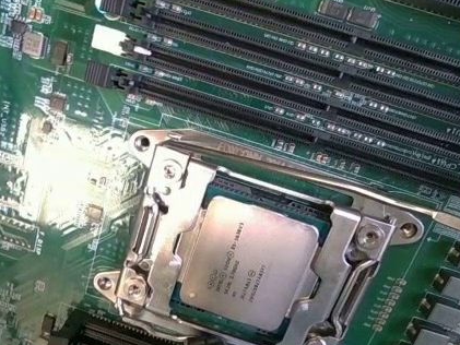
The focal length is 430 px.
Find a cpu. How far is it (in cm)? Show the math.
Pixel: (254, 260)
Opposite edges: (193, 244), (302, 283)
Size in pixels = sqrt((302 - 193)^2 + (283 - 244)^2) = 116 px
Actual size: about 3.9 cm
Depth = focal length * actual size / size in pixels = 430 * 3.9 / 116 = 14.5 cm
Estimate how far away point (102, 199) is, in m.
0.16
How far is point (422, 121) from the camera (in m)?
0.13
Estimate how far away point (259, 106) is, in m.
0.14
